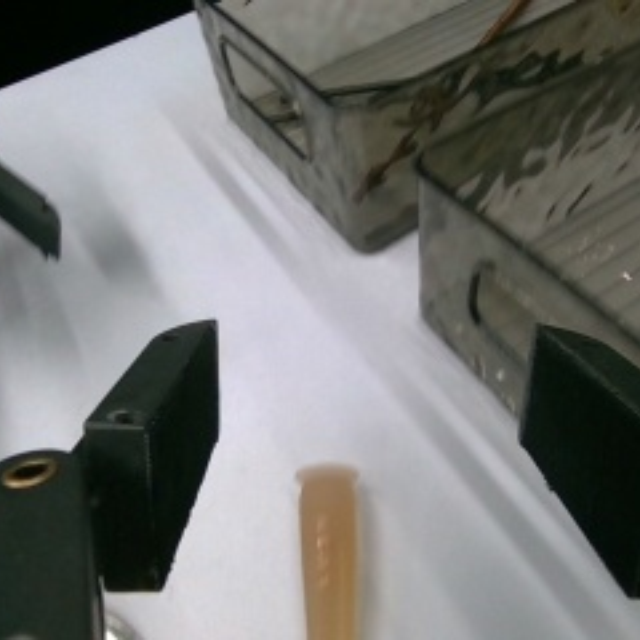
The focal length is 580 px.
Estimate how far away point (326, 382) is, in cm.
22.7
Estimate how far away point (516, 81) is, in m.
0.230
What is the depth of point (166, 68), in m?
0.393
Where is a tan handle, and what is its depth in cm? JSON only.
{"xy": [329, 500], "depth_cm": 18.6}
